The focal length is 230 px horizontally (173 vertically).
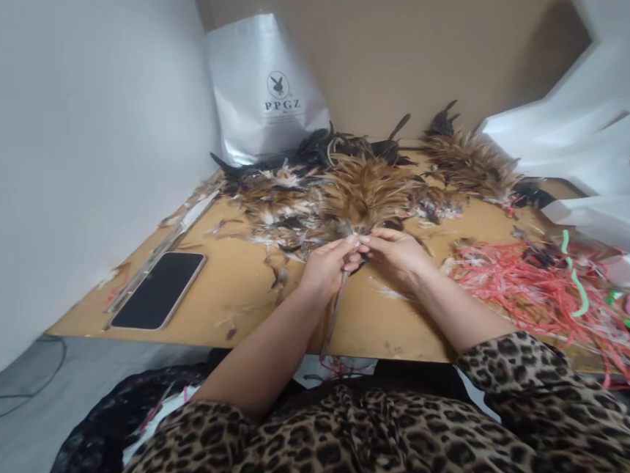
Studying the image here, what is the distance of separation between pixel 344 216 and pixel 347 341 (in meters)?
0.236

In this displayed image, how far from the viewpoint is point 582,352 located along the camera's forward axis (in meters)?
0.295

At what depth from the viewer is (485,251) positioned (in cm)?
40.4

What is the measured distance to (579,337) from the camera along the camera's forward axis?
0.303m

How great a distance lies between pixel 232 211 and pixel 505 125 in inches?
32.10

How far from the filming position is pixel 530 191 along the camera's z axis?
0.511m

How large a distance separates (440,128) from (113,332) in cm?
94.8

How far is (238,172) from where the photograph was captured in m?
0.586

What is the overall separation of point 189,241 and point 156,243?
57 mm

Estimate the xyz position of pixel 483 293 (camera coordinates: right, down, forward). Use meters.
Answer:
(0.273, 0.122, 0.354)

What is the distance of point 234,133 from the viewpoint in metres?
0.561

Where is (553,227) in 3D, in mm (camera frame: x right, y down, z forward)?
(510, -25, 451)

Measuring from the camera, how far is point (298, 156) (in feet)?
1.902

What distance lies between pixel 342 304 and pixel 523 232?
0.423m

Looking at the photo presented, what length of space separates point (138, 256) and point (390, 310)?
1.550 ft

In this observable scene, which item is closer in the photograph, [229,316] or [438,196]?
[229,316]

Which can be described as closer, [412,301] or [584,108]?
[412,301]

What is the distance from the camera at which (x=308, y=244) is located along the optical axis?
433 millimetres

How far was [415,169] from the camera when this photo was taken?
63.3 cm

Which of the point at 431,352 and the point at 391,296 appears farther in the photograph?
the point at 391,296

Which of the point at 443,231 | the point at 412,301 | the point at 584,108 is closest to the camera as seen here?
the point at 412,301

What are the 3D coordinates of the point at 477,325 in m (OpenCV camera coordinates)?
(0.198, 0.145, 0.269)

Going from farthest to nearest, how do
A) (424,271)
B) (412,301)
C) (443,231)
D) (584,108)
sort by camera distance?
1. (584,108)
2. (443,231)
3. (412,301)
4. (424,271)
